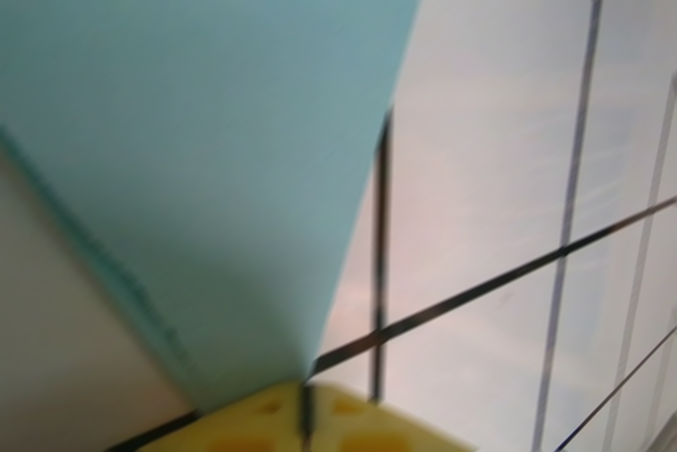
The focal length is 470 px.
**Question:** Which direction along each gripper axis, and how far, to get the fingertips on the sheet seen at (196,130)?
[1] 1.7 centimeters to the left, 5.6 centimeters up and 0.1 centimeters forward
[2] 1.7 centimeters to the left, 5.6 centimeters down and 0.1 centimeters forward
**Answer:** 1

